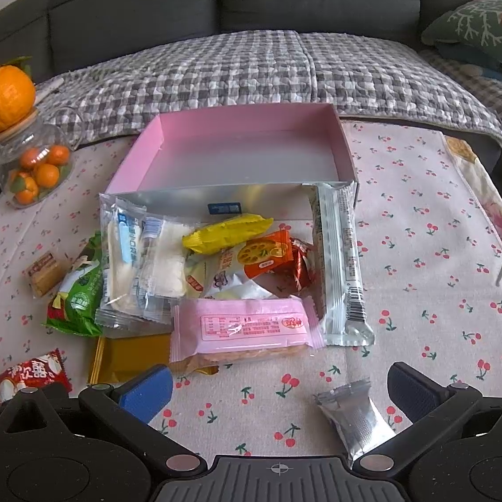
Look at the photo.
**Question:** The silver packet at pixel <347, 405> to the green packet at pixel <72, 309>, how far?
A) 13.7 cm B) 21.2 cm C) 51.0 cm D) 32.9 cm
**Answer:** B

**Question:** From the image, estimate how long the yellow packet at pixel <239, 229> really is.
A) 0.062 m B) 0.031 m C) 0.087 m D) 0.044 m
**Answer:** A

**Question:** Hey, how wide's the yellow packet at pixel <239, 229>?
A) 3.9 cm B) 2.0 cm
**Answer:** B

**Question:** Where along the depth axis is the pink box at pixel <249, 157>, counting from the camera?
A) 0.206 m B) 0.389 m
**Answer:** B

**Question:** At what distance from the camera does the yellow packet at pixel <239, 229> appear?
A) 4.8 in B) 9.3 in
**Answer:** B

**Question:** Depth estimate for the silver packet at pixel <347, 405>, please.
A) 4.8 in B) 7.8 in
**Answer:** B

